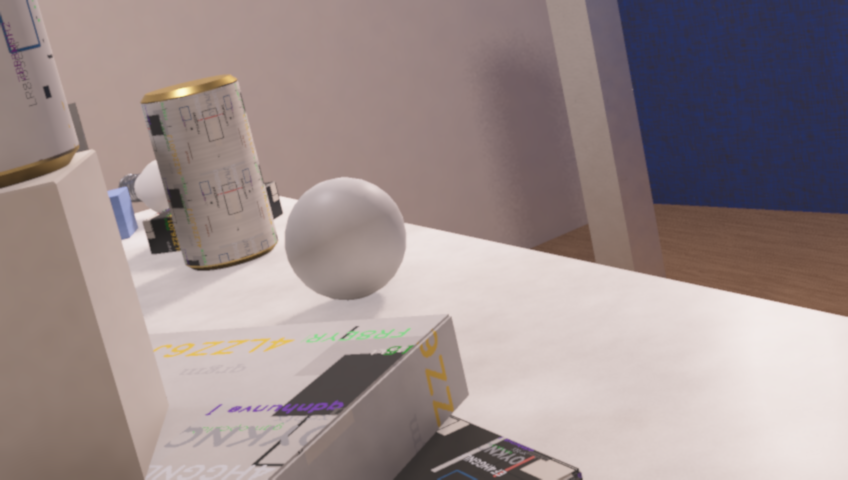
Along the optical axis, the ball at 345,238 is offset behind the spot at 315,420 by 24.9 centimetres.
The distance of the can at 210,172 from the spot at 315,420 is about 43.5 centimetres.
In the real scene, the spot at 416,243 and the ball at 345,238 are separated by 13.5 centimetres, point to point.
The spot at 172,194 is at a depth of 79.0 centimetres.
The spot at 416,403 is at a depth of 41.2 centimetres.
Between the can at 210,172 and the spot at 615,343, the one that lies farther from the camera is the can at 210,172.
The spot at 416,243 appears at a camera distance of 74.7 centimetres.
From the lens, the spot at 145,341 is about 39.5 centimetres away.
